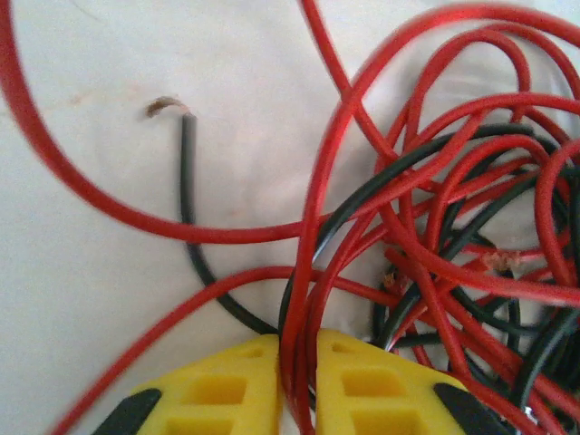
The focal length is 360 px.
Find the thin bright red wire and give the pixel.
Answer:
[306,272]

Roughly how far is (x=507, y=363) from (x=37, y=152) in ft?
0.42

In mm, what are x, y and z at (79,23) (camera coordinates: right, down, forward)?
(-47, -44, 79)

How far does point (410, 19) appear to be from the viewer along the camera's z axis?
0.10 metres

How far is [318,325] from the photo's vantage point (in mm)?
85

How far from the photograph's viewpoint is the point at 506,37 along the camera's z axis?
0.348 feet

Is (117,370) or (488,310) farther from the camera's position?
(488,310)

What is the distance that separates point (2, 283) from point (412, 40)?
12.0 centimetres

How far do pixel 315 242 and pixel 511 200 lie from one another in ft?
0.21

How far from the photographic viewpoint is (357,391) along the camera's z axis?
71mm

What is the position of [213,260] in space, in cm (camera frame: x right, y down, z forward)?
(-1.9, 1.1, 9.0)

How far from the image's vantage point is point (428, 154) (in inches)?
3.62

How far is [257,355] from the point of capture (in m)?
0.08

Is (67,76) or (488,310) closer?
(67,76)

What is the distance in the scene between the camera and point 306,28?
0.10 m

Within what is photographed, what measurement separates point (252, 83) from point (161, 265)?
0.167 ft

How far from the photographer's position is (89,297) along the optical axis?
8.2 centimetres
